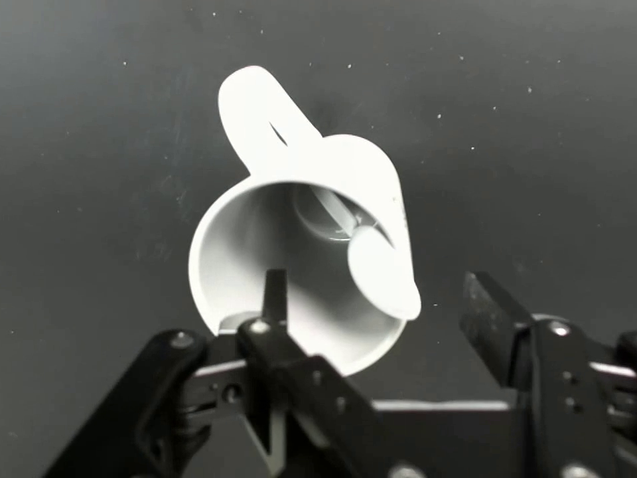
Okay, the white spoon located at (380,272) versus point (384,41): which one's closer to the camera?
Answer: white spoon located at (380,272)
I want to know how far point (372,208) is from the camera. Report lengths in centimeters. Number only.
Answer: 16.8
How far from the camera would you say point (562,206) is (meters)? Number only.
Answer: 0.283
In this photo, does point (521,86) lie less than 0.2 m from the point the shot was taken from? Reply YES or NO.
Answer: NO.
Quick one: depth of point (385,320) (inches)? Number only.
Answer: 7.5
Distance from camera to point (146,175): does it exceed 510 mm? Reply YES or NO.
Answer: NO.
